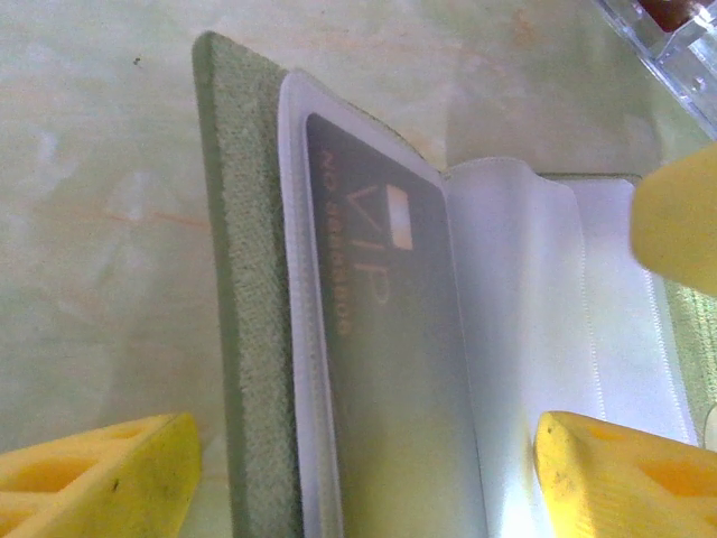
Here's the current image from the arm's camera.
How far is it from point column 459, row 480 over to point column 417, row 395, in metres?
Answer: My estimate is 0.024 metres.
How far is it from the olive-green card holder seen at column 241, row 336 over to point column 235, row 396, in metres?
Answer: My estimate is 0.007 metres.
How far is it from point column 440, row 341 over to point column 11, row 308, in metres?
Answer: My estimate is 0.088 metres.
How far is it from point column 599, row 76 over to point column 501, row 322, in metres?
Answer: My estimate is 0.103 metres.
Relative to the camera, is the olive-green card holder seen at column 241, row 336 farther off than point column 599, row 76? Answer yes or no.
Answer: no
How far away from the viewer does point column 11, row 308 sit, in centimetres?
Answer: Close to 8.8 centimetres.
